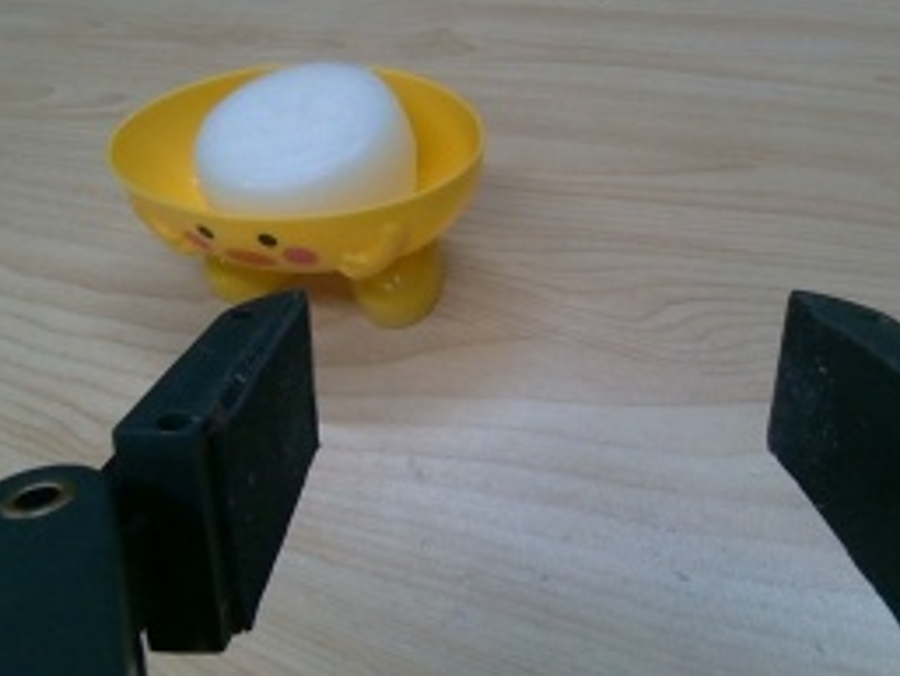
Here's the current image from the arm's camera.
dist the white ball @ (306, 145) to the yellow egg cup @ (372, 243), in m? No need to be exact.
0.03 meters
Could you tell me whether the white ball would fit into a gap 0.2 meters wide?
Yep
